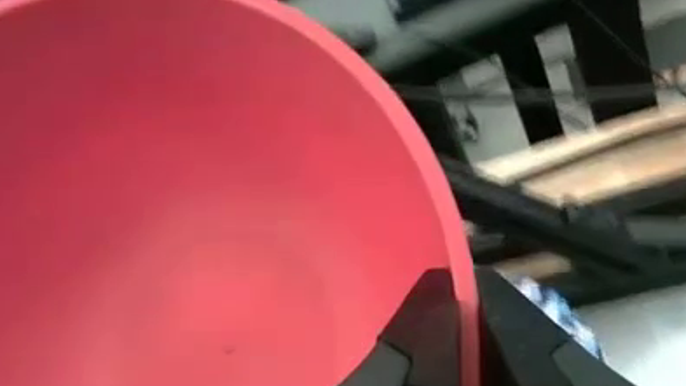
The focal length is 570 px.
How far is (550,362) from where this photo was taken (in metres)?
0.07

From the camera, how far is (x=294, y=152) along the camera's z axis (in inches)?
5.68

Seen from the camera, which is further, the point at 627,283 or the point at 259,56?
the point at 627,283

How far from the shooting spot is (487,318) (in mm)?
81

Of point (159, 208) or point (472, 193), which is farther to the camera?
point (472, 193)

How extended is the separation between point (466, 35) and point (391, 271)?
0.54m

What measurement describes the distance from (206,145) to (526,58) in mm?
575

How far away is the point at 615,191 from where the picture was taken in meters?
0.37

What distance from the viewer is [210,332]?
161 millimetres

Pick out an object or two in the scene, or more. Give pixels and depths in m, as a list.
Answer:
- red bowl (130, 213): 0.165 m

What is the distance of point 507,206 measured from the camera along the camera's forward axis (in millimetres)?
280

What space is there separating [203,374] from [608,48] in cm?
61.0

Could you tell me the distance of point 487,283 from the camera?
0.309ft

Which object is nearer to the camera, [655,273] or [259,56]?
[259,56]

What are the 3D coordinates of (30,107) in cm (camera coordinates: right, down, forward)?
(-7.6, -2.1, 14.5)

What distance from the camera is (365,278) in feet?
0.47

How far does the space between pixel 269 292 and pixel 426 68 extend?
51.6 centimetres

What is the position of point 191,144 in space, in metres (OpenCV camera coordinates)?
(-0.040, -0.013, 0.156)
